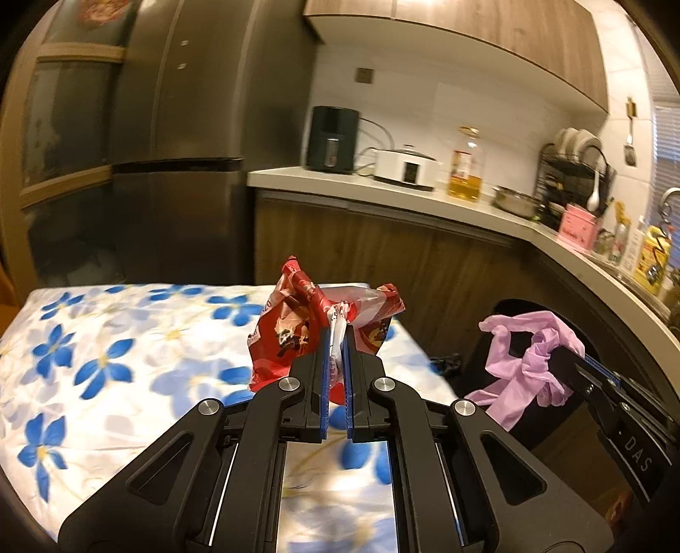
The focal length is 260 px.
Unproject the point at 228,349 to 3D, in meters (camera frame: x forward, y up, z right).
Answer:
(0.290, -0.097, -0.135)

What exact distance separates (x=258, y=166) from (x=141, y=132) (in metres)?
0.513

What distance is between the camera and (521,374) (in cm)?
11.3

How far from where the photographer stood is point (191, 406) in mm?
204

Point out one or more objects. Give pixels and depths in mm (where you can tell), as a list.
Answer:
- red snack wrapper [298, 328]: 140 mm
- flowered tablecloth [85, 366]

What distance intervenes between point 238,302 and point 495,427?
15.81 inches

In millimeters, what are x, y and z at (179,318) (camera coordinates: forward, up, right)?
(318, -68, -226)

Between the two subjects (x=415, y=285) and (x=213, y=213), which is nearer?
(x=213, y=213)

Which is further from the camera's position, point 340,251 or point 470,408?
point 340,251

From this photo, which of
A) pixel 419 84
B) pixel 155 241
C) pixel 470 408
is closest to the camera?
pixel 470 408

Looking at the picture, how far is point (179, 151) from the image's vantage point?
2.214 feet

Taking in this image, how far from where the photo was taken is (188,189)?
726mm

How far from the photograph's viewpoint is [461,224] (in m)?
0.764

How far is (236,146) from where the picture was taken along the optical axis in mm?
687

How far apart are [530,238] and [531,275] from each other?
12.3 cm

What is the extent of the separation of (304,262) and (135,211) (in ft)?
2.456

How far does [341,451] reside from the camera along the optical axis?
19.3 centimetres

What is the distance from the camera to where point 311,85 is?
43.78 inches
